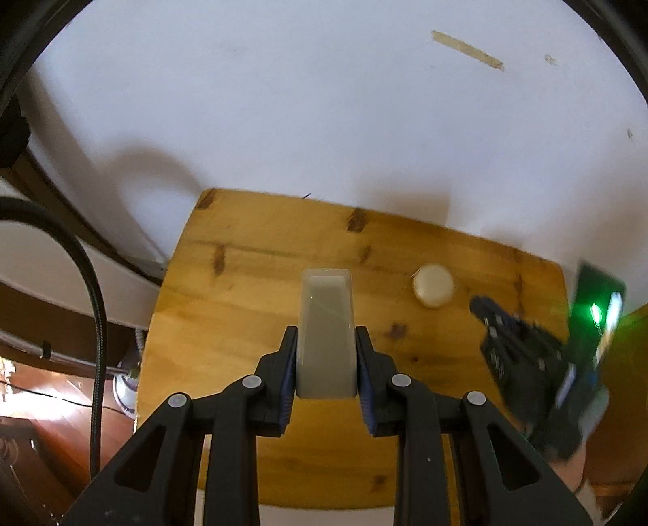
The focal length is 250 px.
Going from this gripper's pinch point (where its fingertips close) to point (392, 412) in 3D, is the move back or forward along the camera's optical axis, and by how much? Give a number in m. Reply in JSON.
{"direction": "back", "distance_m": 0.066}

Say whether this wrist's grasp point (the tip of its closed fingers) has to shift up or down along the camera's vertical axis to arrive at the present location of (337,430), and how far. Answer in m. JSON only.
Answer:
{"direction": "down", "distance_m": 0.122}

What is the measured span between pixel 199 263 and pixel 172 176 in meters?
0.15

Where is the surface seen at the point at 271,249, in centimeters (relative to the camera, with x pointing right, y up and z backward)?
(-5.7, 2.3, -27.4)

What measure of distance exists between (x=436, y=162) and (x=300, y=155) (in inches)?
5.62

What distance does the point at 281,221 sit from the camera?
0.29 m

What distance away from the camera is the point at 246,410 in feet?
0.20

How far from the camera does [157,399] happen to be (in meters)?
0.20

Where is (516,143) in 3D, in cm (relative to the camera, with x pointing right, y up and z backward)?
(18.4, 11.9, -15.8)

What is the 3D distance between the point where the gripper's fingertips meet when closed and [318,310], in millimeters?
33

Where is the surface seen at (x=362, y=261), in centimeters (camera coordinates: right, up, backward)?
(4.5, 0.9, -27.4)

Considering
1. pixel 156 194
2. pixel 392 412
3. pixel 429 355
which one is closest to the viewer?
pixel 392 412

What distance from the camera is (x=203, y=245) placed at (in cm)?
27.0

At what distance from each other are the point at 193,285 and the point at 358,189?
217mm

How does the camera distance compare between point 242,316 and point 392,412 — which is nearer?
point 392,412

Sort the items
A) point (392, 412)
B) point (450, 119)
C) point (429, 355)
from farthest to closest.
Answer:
point (429, 355), point (450, 119), point (392, 412)

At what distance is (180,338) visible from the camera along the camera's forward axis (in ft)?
0.75

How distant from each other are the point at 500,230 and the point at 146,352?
463mm

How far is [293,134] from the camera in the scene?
223 mm

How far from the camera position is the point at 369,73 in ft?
0.49

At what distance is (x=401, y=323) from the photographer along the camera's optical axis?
24.8cm

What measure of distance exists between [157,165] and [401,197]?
0.33 m

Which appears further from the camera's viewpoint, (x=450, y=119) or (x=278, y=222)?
(x=278, y=222)

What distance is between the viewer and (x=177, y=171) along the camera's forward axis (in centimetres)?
28.8

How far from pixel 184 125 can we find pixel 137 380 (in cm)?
70.6

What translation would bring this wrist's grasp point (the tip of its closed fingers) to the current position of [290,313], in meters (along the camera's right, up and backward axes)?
(-0.031, -0.010, -0.117)

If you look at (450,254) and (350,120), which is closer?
(350,120)
